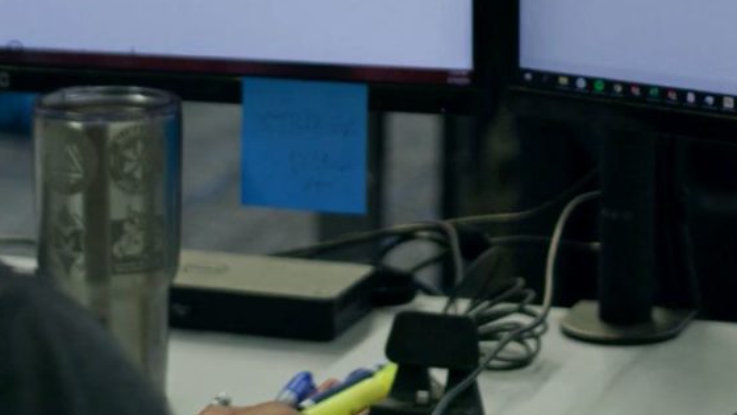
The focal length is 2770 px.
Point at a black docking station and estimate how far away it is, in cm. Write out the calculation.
Position in the image: (269, 295)
Edges: (174, 293), (371, 298)
Size in pixels = √((371 − 174)² + (298 − 293)²) = 197 px
Real size ≈ 12.6 cm
Depth = focal length × real size ÷ size in pixels = 2770 × 12.6 ÷ 197 = 177.2 cm
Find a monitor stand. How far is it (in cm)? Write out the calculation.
Position in the image: (624, 248)
Edges: (624, 343), (627, 127)
Size in pixels = √((627 − 624)² + (343 − 127)²) = 216 px
Real size ≈ 13.7 cm
Depth = focal length × real size ÷ size in pixels = 2770 × 13.7 ÷ 216 = 175.7 cm
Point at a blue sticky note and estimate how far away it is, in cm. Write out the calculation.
Position in the image: (304, 145)
Edges: (267, 79), (342, 212)
Size in pixels = √((342 − 267)² + (212 − 79)²) = 153 px
Real size ≈ 9.7 cm
Depth = focal length × real size ÷ size in pixels = 2770 × 9.7 ÷ 153 = 175.6 cm
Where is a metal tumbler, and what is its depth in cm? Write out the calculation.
Position in the image: (112, 208)
Edges: (94, 87), (159, 390)
Size in pixels = √((159 − 94)² + (390 − 87)²) = 310 px
Real size ≈ 17.7 cm
Depth = focal length × real size ÷ size in pixels = 2770 × 17.7 ÷ 310 = 158.2 cm
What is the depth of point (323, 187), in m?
1.762
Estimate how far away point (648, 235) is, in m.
1.763
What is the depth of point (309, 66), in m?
1.747
